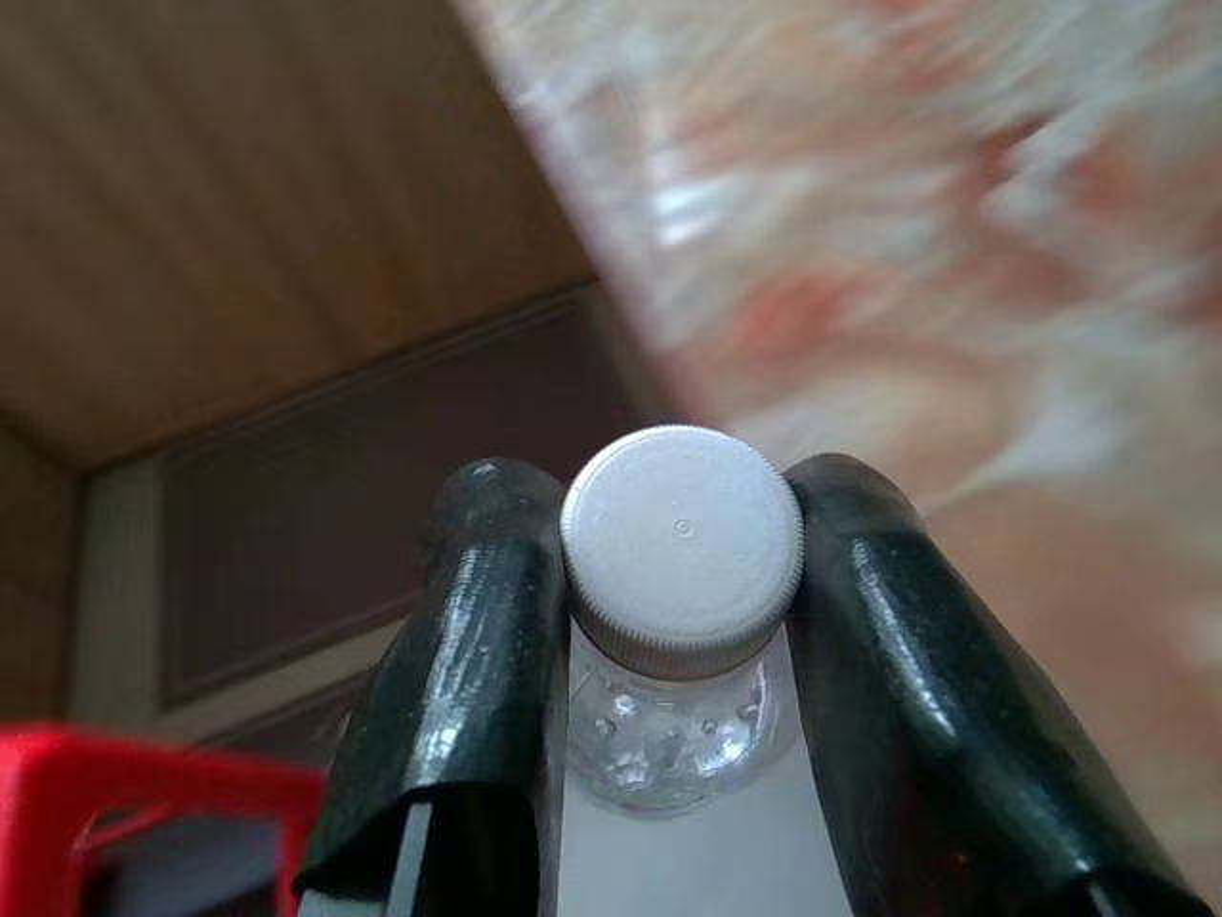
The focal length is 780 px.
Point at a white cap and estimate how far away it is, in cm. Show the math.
Location: (680, 524)
Edges: (681, 426), (681, 679)
Apparent size = 679 − 426 = 253 px
True size ≈ 2.8 cm
Depth = focal length × true size / apparent size = 780 × 2.8 / 253 = 8.6 cm
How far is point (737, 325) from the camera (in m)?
0.266
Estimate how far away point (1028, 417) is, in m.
0.225
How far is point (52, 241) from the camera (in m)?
0.943
